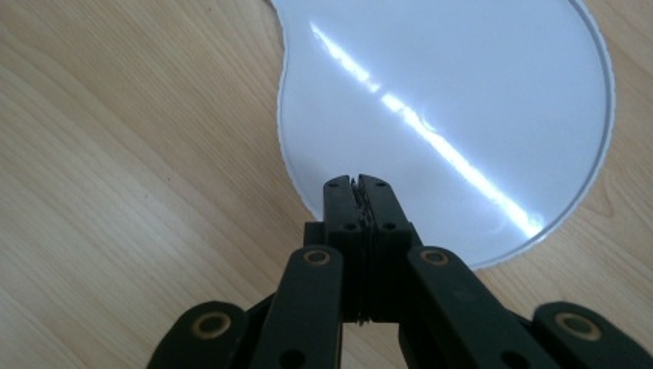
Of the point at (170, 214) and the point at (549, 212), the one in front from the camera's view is the point at (549, 212).
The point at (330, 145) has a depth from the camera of 18.1 centimeters.
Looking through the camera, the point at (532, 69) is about 17.3 centimeters away.
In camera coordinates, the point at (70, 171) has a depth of 20.8 centimeters.
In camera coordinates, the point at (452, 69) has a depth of 17.7 centimeters.
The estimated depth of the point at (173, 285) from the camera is 20.9 centimeters.
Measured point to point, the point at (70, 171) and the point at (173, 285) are 9.7 centimeters apart.
